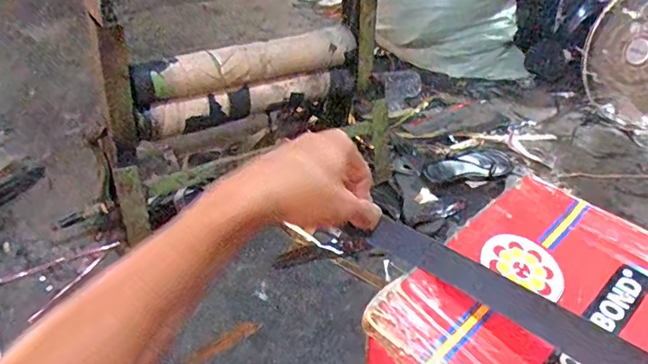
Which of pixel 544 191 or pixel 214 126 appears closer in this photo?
pixel 544 191

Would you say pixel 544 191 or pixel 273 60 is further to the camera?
pixel 273 60

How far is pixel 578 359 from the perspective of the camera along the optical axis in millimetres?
350

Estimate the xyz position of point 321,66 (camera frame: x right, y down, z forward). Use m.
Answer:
(-0.006, -0.254, 1.104)

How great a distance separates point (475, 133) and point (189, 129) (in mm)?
849

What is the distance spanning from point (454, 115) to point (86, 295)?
1408 mm

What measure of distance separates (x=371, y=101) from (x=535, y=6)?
980mm

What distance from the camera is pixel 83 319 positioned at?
1.019ft

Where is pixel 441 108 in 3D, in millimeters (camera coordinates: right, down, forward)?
(376, -236, 1595)

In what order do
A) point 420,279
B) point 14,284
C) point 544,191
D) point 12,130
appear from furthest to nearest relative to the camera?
point 12,130, point 14,284, point 544,191, point 420,279

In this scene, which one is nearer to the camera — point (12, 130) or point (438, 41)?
point (12, 130)

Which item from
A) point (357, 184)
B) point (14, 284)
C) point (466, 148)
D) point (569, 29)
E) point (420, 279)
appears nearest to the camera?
point (420, 279)

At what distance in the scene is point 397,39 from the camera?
5.977 ft

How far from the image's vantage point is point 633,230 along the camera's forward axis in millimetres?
423

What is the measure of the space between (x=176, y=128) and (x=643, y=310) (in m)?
0.86

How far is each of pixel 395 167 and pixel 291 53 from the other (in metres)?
0.40

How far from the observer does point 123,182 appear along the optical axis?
3.319 feet

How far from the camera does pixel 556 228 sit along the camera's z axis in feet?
1.41

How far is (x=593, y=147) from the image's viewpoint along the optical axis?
1.43 m

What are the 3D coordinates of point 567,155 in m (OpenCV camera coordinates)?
(0.684, -0.073, 1.395)

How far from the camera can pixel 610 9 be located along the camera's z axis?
5.113ft

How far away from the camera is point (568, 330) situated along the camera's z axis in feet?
1.20

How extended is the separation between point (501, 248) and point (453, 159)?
91.5cm
